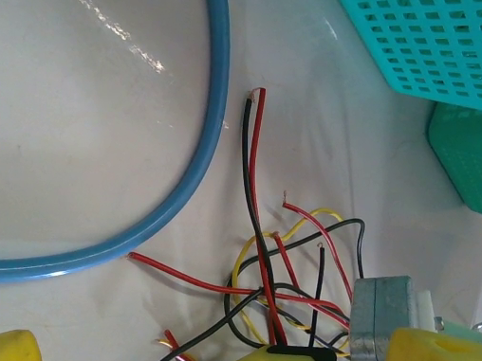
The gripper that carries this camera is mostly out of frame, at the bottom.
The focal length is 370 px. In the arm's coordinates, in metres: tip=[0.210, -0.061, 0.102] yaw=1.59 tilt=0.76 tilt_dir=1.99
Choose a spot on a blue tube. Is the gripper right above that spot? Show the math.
Blue tube: at (187, 182)
Where the gripper would land: (80, 268)
Gap right in the picture ~ 0.056 m
Gap up in the picture ~ 0.032 m
Picture right, in the arm's axes = (cos(yaw), sin(yaw)) = (cos(1.59), sin(1.59)) = (-0.019, 1.000)
Picture up, in the arm's axes = (-sin(yaw), cos(yaw)) = (-1.000, -0.019)
Move = gap right * picture right + gap up * picture up = 0.056 * (-0.019, 1.000) + 0.032 * (-1.000, -0.019) = (-0.033, 0.055) m
Target = tip + move = (0.210, -0.061) + (-0.033, 0.055) = (0.177, -0.006) m
Length of the move = sqrt((-0.033)**2 + 0.055**2) = 0.064 m
Lined up (within 0.02 m)? 0.064 >= 0.02, so no
